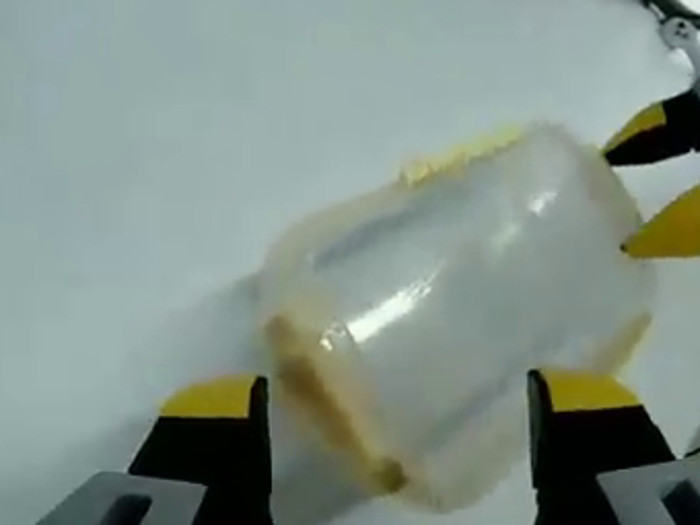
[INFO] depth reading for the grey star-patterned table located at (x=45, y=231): No grey star-patterned table in view
[INFO] depth of the white table located at (x=79, y=91): 0.191 m
[INFO] the spot at (x=68, y=363) distance to camera: 0.156 m
